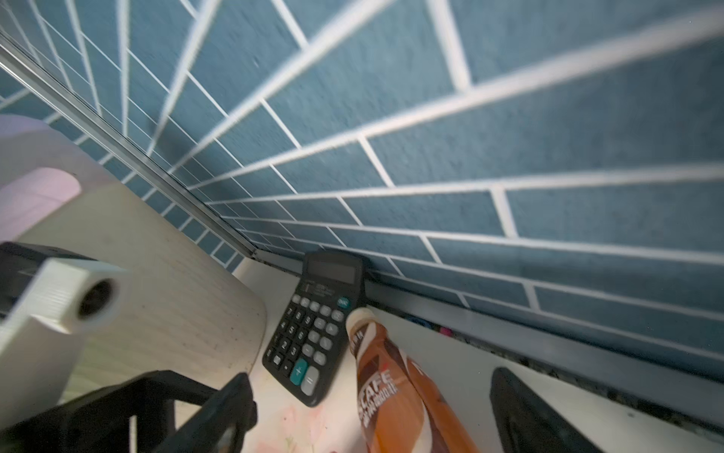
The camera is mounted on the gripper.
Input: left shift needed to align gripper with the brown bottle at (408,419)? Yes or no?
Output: No
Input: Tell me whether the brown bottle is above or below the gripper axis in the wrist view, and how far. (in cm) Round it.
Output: Down by 7cm
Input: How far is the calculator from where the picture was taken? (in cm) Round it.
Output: 28cm
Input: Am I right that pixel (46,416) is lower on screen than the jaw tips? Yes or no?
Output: Yes
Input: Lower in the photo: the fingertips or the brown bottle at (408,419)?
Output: The brown bottle at (408,419)
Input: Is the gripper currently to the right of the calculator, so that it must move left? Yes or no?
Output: Yes
